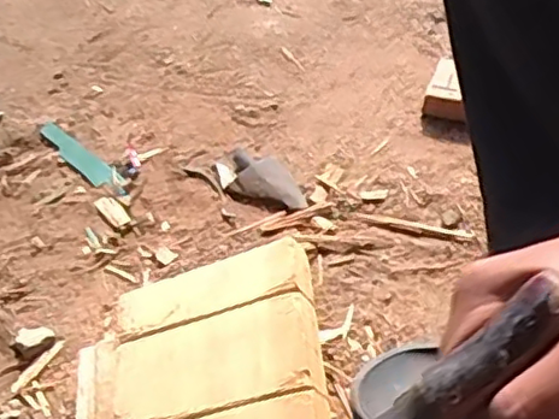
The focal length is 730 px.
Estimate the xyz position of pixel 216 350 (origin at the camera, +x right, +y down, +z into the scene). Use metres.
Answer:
(-0.036, 0.081, 0.420)

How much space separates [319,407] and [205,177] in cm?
36.6

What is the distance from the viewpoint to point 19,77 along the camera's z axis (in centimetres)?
81.7

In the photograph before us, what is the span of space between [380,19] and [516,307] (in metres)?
0.65

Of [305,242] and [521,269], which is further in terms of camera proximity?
[305,242]

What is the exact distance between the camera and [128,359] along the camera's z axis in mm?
449

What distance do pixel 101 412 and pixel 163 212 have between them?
0.24 meters

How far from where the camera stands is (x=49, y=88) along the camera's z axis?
803 mm

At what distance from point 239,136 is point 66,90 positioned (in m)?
0.21

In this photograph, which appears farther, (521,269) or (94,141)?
(94,141)

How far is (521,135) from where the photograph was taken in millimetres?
427

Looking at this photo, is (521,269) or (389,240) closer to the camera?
(521,269)

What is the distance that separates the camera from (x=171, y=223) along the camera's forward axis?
26.67 inches

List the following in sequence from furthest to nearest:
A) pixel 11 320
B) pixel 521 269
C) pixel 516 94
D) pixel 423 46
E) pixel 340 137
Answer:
pixel 423 46, pixel 340 137, pixel 11 320, pixel 516 94, pixel 521 269

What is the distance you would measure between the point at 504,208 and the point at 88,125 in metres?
0.47

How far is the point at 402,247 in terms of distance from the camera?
63.2cm

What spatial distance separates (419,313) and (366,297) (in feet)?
0.15

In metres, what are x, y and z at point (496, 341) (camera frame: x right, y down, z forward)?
(0.071, 0.043, 0.237)

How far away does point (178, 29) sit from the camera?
844mm

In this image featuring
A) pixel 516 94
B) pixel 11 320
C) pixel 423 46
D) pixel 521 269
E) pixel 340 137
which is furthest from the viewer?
pixel 423 46

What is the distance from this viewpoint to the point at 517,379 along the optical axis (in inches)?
9.06

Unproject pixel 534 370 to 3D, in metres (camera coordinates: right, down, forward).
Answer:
(0.079, 0.050, 0.226)

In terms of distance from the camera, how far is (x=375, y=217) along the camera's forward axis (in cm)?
65.4
